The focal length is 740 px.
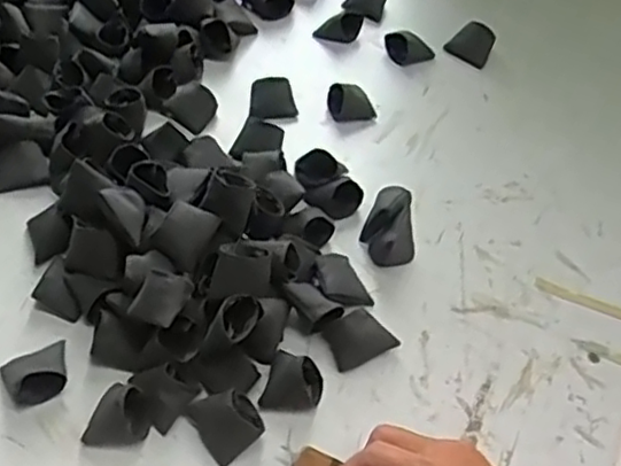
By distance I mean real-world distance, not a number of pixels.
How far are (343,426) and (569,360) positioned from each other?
0.541 ft

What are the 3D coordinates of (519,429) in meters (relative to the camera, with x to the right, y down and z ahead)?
(0.134, 0.126, 0.479)

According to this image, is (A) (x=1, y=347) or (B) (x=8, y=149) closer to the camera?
(A) (x=1, y=347)

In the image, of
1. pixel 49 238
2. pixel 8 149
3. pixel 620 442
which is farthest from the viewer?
pixel 8 149

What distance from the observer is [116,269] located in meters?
0.50

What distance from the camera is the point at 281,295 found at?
19.90 inches

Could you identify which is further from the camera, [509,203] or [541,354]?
[509,203]

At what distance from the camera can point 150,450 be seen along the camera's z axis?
45.6 centimetres

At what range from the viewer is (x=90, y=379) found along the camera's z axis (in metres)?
0.48

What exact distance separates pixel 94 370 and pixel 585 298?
35.4 cm

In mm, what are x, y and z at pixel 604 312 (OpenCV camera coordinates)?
(212, 58, 543)

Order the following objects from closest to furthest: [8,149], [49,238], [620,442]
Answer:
[620,442] < [49,238] < [8,149]

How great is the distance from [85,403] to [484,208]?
0.34 m

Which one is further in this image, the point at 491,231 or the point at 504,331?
the point at 491,231

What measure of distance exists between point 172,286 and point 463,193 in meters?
0.27

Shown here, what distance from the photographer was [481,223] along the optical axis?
1.927 ft

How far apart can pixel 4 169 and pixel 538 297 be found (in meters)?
0.43

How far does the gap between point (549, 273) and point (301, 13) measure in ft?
1.24

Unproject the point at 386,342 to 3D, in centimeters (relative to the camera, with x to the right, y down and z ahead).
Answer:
(5.2, 7.5, 51.0)

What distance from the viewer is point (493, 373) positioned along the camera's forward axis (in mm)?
504

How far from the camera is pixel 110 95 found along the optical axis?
625mm

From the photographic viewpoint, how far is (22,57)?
2.142 ft

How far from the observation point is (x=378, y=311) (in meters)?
0.53
